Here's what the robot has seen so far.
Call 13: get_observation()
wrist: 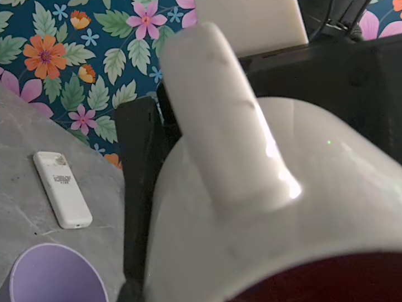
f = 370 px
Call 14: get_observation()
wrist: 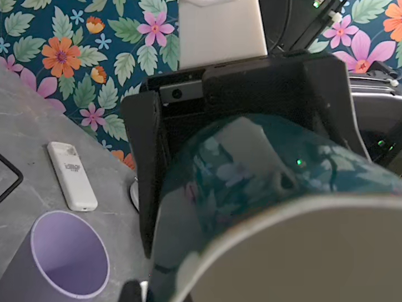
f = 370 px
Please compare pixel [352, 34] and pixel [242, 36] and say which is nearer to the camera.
pixel [242, 36]

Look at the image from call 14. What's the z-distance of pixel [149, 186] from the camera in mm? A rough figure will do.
163

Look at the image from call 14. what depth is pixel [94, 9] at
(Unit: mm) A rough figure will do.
728

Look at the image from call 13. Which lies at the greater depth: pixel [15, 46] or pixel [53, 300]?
pixel [15, 46]

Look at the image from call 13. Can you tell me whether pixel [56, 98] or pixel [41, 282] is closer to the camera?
pixel [41, 282]

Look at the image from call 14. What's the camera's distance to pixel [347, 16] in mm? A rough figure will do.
749

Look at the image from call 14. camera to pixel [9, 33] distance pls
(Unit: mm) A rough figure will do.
744

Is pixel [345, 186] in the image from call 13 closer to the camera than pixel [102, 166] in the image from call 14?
Yes.

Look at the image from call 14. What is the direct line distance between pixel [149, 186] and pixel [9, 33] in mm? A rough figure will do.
747

